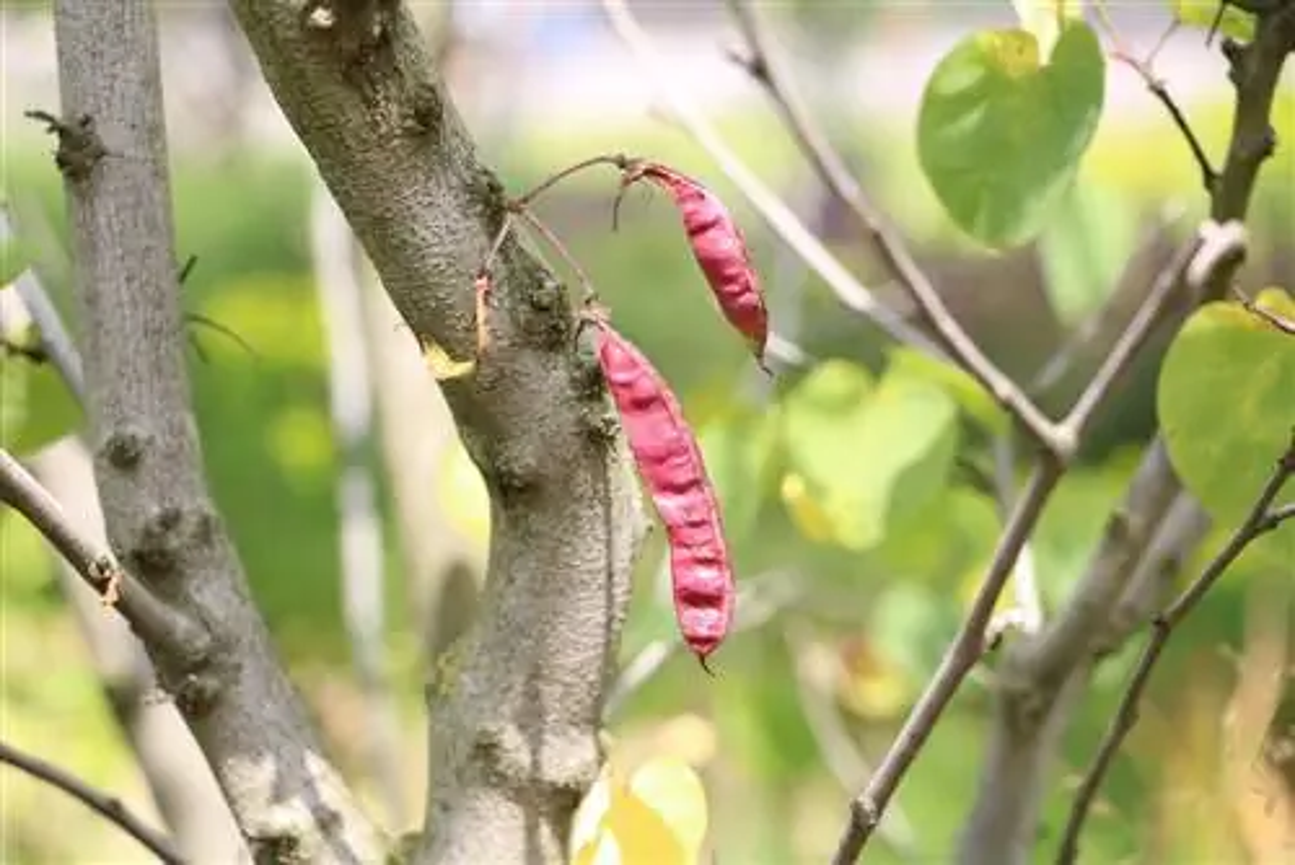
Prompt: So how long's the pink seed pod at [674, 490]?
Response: approx. 9 cm

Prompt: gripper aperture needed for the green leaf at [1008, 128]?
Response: approx. 6 cm

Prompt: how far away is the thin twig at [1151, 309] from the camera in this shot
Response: approx. 78 cm

